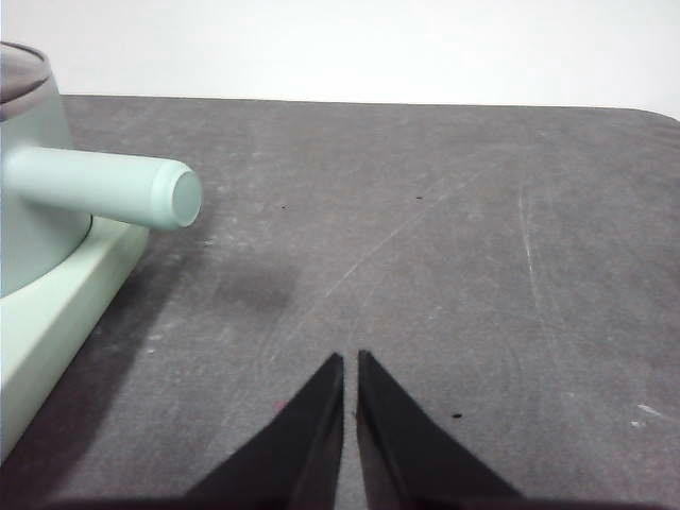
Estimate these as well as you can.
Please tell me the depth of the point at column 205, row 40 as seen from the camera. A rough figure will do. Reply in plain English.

The distance between the lens and the point at column 205, row 40 is 642 mm.

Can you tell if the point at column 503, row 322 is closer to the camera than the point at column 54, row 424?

No.

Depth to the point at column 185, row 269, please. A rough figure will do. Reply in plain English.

In this image, the depth of the point at column 185, row 269 is roughly 345 mm.

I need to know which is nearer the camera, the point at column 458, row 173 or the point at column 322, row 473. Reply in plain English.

Looking at the point at column 458, row 173 and the point at column 322, row 473, the camera sits closer to the point at column 322, row 473.

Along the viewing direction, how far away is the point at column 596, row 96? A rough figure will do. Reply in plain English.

Looking through the camera, the point at column 596, row 96 is about 659 mm away.

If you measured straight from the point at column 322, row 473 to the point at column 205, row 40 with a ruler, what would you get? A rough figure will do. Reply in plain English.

The distance of the point at column 322, row 473 from the point at column 205, row 40 is about 669 mm.

